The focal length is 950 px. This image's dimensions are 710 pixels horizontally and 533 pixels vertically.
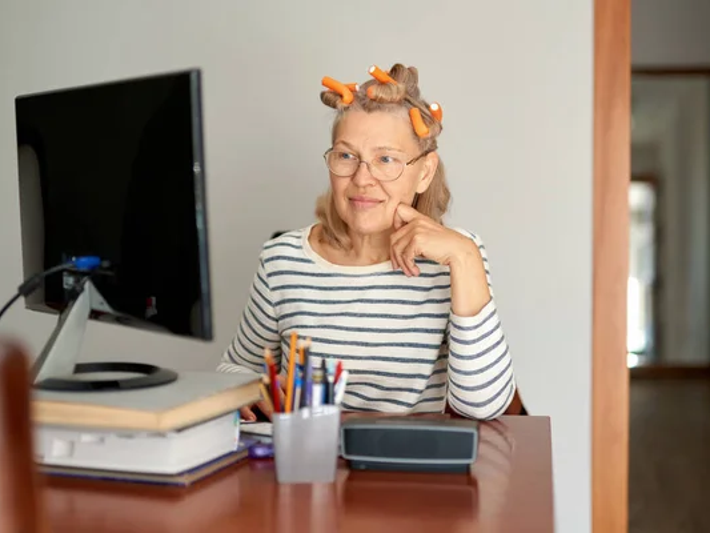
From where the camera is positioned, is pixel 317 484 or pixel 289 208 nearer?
pixel 317 484

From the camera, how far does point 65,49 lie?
2.55 metres

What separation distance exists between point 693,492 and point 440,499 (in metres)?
3.08

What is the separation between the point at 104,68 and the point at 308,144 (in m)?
0.60

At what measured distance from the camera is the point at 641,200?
715cm

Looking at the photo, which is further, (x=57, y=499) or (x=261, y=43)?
(x=261, y=43)

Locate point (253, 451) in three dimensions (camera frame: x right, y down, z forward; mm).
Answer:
(-127, 231, 1188)

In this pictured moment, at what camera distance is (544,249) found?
91.4 inches

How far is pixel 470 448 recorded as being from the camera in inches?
43.4

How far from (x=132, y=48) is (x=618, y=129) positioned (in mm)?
1268

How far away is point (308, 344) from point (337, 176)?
52 centimetres

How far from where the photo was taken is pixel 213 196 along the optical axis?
250cm

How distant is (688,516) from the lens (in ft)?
11.2

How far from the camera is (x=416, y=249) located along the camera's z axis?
1.47 m

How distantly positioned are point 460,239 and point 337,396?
0.42 metres

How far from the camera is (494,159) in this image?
7.67ft

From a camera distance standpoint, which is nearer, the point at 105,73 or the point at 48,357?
the point at 48,357

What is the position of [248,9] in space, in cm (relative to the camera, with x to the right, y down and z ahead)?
(-27, -66, 243)

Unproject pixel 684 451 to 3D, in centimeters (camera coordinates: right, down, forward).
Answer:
(156, 88, 447)

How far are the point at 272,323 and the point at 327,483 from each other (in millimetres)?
659

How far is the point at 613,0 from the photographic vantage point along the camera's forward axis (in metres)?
2.26
